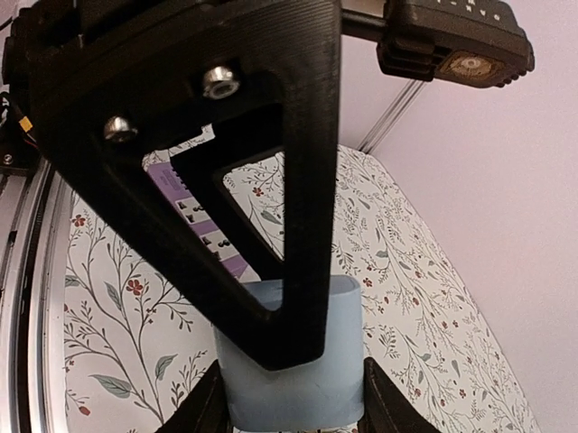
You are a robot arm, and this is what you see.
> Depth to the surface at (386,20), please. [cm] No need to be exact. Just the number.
6
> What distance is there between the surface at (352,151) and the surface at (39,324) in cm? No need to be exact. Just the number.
75
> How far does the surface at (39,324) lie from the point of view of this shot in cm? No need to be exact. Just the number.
18
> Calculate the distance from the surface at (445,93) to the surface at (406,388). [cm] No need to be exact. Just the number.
68
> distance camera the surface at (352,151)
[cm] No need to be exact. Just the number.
78
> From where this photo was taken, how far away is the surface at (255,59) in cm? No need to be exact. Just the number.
5
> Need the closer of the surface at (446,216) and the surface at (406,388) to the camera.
surface at (406,388)
